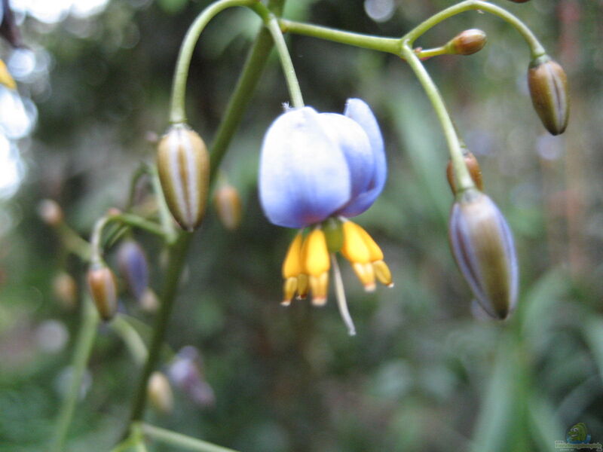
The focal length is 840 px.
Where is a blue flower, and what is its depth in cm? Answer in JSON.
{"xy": [324, 192], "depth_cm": 6.3}
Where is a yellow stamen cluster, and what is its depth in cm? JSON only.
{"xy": [318, 263], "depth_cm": 6.8}
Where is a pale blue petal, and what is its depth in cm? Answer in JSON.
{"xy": [301, 172], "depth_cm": 6.2}
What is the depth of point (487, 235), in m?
0.061
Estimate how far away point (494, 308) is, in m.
0.063
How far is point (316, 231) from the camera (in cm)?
6.9
